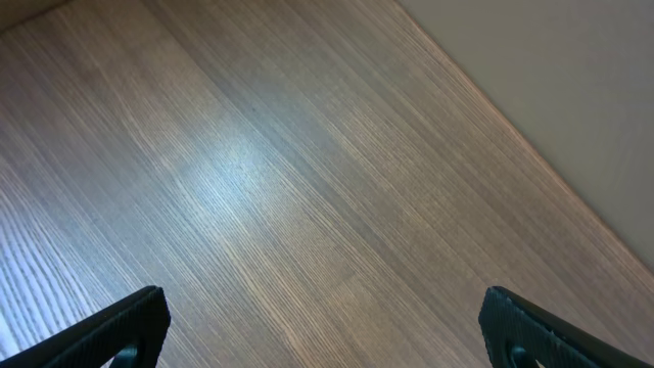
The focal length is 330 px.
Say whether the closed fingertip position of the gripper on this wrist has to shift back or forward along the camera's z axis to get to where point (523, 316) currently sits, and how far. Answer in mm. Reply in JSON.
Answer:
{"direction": "back", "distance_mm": 19}

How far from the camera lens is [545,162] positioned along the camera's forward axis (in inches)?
16.74

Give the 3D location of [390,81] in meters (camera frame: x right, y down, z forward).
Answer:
(0.082, -0.136, 0.432)

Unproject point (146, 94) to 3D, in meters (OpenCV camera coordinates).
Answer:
(-0.215, -0.107, 0.390)

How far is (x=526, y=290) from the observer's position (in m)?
0.377

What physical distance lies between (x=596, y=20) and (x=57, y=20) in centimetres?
58.6

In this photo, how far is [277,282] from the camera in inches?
13.75

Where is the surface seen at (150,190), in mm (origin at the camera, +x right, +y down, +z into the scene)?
(-194, 6, 361)

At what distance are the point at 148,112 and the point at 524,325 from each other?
41.7 centimetres

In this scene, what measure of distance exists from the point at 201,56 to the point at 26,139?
21.3 centimetres

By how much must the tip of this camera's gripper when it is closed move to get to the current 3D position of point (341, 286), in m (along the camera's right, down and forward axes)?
(0.016, 0.075, 0.260)

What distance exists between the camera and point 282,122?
0.400 metres

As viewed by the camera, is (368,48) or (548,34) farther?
(368,48)

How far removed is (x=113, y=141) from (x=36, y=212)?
0.340 feet

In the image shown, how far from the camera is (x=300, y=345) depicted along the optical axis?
1.100ft

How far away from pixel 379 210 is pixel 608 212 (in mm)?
282

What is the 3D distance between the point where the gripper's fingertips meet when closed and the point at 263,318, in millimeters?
272

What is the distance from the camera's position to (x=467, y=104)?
436 mm

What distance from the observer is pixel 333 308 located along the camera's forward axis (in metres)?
0.349

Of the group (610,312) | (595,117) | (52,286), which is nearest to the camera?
(52,286)

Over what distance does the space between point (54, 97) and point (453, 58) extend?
49.6cm

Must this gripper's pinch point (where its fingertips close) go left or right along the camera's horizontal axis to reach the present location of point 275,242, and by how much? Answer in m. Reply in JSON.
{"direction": "left", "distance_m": 0.056}

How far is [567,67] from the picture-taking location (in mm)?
340

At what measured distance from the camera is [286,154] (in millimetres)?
389

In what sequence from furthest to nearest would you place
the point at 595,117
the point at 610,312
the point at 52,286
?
the point at 610,312 > the point at 595,117 > the point at 52,286

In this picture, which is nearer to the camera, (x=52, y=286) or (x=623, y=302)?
(x=52, y=286)
